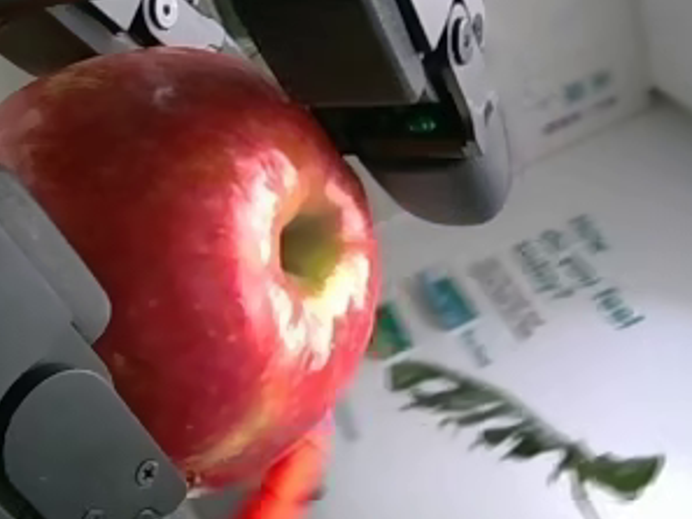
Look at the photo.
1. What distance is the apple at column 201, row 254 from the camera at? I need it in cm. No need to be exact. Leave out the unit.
13
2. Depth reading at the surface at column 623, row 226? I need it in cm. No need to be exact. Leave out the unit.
367
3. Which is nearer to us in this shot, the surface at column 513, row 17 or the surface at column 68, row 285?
surface at column 68, row 285
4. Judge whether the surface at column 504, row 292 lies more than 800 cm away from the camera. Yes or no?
no
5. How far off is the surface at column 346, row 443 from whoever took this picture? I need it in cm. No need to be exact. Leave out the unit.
337
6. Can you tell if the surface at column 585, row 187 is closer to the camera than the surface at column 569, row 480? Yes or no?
no
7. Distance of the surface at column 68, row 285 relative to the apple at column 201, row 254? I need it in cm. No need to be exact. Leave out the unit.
2
